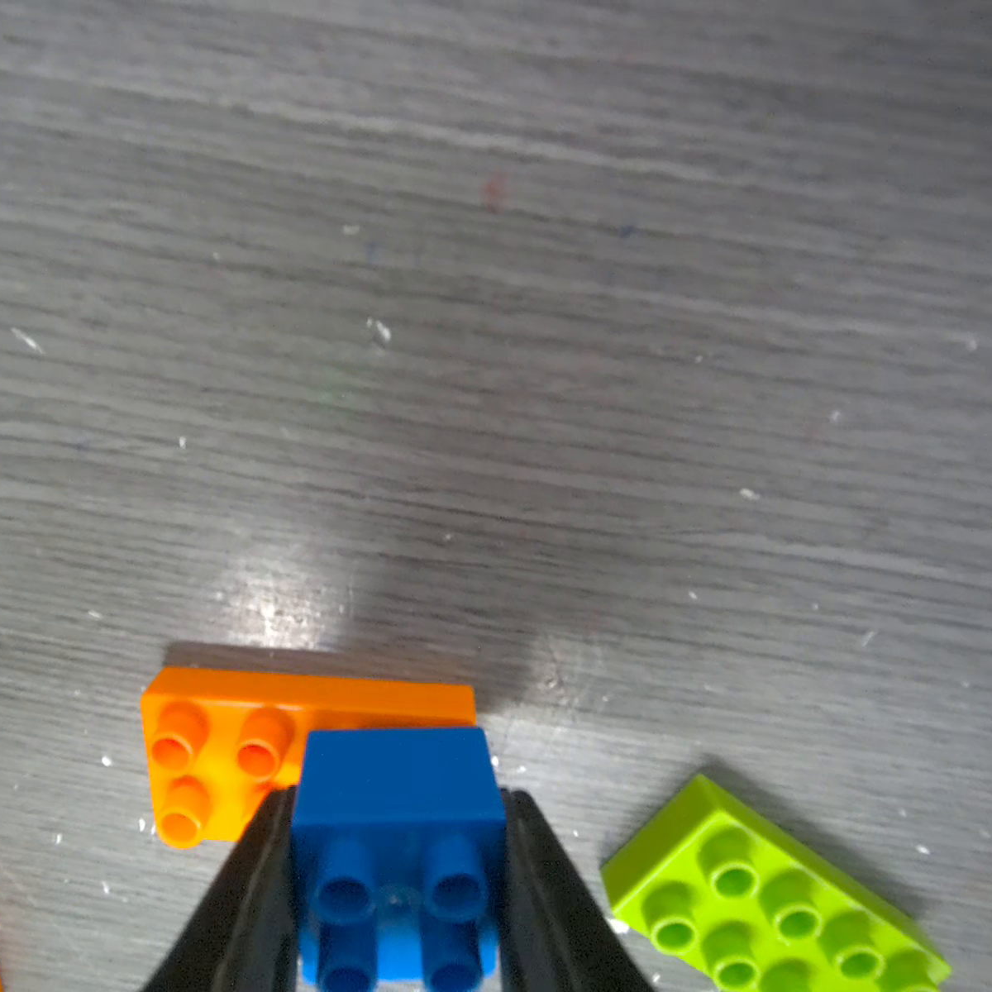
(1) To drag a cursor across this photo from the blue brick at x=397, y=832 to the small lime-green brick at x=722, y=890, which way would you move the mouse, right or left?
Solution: Right.
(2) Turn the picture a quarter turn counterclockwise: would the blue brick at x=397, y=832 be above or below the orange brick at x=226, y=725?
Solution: Above.
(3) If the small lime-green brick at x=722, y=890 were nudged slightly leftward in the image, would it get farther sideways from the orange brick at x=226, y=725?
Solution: No.
